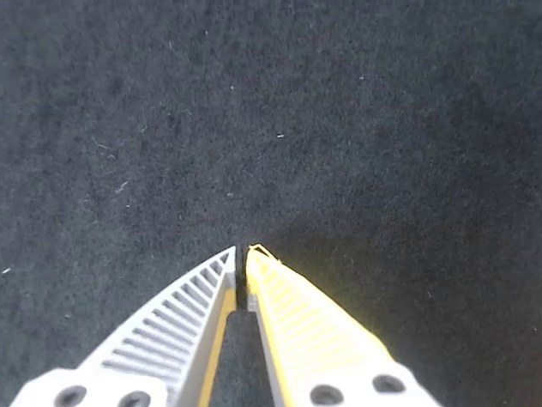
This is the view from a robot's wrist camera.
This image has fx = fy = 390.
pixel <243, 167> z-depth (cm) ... 15.0
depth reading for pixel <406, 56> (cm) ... 15.4
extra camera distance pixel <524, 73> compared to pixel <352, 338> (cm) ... 6.7
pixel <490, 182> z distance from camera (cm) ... 15.3
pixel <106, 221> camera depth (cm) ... 14.7
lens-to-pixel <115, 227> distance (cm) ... 14.7
